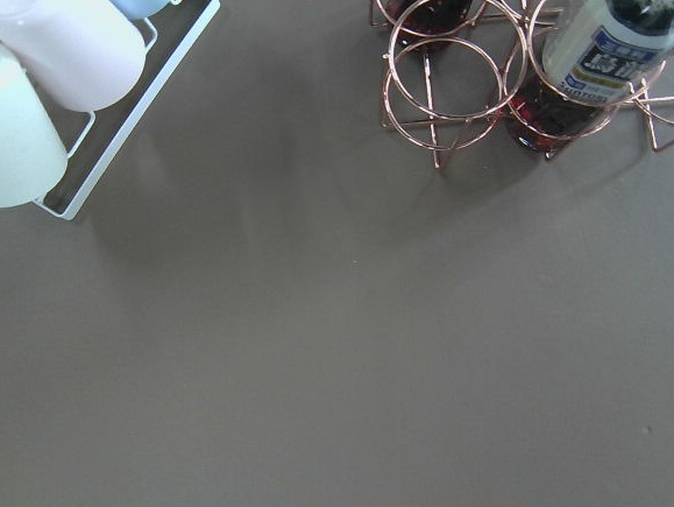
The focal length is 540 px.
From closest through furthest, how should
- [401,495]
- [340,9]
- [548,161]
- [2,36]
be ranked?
[2,36] → [401,495] → [548,161] → [340,9]

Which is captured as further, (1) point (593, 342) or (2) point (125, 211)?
(2) point (125, 211)

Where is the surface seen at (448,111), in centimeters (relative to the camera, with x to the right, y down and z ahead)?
(9.3, -11.9, 45.1)

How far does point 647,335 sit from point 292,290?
0.280m

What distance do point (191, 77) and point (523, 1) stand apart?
0.290 meters

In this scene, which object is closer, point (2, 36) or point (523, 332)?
point (2, 36)

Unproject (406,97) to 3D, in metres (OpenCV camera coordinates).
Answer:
(0.057, -0.127, 0.441)

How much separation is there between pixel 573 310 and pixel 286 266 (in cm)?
22.9

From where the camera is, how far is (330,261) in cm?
43.8

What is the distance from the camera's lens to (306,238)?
0.441 meters

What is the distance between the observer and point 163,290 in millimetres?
441

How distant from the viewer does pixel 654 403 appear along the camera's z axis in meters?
0.410

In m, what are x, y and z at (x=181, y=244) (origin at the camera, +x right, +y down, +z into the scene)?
(-0.128, -0.008, 0.446)

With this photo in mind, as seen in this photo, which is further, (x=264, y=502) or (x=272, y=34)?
(x=272, y=34)

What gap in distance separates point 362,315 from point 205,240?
14.2 centimetres

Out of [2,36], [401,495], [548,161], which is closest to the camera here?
[2,36]

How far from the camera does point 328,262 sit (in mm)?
438

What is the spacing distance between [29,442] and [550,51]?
18.57 inches

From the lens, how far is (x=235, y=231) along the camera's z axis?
44.5 cm

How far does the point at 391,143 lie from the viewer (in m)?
0.449

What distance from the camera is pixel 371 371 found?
42.4 cm

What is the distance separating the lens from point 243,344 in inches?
17.01

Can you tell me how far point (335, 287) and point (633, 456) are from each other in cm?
26.0
